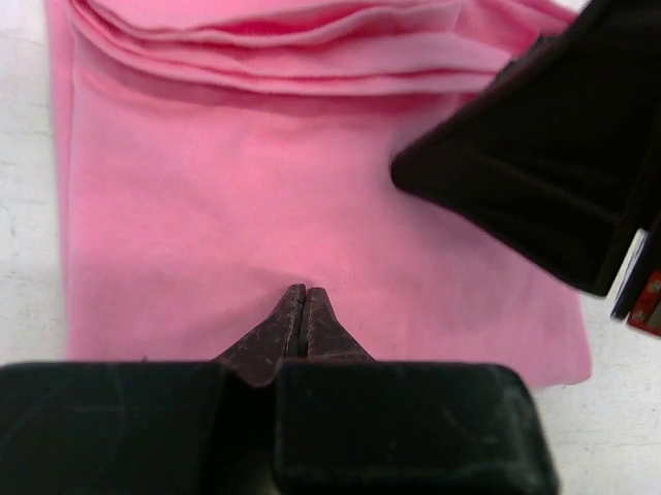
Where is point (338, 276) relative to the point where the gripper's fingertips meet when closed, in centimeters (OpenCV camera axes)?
(1.1, -0.7, 0.8)

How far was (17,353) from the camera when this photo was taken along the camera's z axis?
0.456 feet

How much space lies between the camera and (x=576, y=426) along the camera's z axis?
20.8cm

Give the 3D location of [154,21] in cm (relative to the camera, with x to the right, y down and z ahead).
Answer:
(-5.2, -7.1, 12.4)

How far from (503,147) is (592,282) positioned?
4.4cm

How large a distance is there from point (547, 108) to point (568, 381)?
142 mm

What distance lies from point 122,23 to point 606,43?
130mm

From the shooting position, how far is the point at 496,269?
174mm

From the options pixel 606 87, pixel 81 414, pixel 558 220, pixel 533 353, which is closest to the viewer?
pixel 81 414

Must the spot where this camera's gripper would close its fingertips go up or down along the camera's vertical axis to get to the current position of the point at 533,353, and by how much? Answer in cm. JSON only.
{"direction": "down", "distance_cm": 2.9}

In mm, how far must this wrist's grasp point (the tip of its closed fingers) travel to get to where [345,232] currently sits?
30

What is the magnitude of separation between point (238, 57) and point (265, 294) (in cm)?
8.4

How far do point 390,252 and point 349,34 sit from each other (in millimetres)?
82

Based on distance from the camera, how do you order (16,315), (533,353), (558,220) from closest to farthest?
(558,220), (16,315), (533,353)

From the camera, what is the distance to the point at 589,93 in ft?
0.299

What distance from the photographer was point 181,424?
0.108ft

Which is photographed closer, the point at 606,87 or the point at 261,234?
the point at 606,87

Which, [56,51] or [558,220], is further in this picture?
[56,51]

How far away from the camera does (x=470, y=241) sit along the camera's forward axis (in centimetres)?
17.1

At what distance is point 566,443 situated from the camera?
0.205 m

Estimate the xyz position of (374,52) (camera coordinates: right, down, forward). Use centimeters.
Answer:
(1.9, -7.2, 14.6)

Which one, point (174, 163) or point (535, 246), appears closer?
point (535, 246)

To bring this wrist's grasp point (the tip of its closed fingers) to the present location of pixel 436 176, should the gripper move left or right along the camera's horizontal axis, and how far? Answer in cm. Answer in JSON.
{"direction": "right", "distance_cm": 4.4}

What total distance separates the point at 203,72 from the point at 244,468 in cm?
12.6

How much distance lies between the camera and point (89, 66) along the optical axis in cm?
13.7

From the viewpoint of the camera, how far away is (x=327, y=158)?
15.8 centimetres

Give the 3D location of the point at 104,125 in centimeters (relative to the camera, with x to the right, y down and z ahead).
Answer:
(-7.5, -4.3, 13.8)
